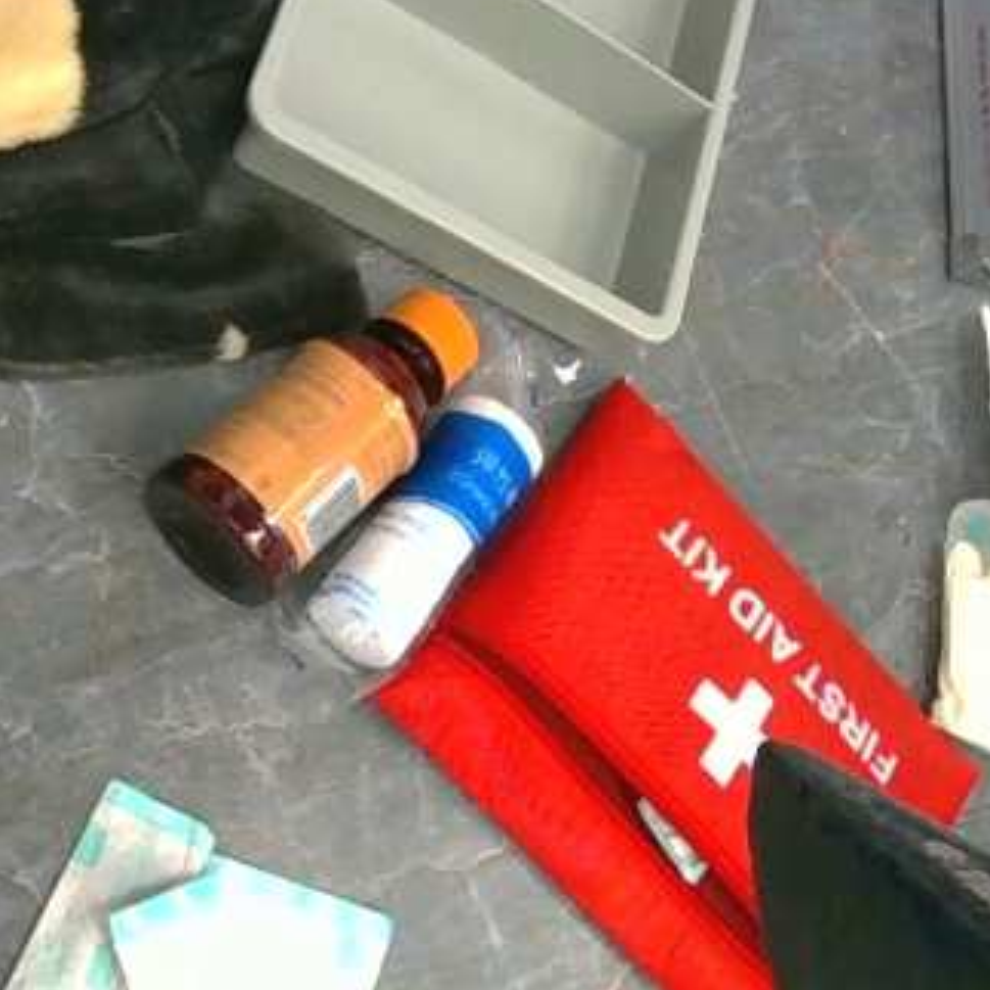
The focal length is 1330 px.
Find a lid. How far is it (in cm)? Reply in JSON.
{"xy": [424, 311], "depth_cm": 36.7}
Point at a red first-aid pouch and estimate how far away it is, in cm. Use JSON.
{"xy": [639, 648], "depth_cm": 39.2}
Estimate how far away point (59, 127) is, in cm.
32.3
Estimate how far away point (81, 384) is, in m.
0.36
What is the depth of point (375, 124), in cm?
40.3
